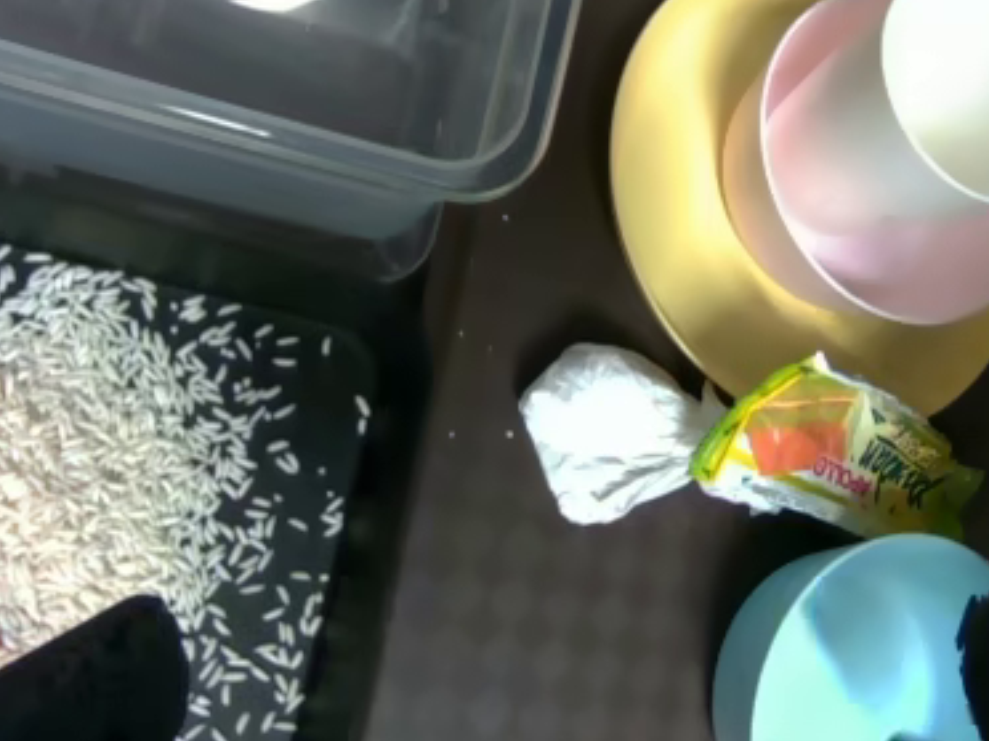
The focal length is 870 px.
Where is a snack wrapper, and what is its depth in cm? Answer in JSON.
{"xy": [817, 450], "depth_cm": 28.6}
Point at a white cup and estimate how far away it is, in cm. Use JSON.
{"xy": [923, 128], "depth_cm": 25.1}
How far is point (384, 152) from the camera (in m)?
0.179
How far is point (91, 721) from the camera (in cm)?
7.8
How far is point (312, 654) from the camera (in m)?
0.255
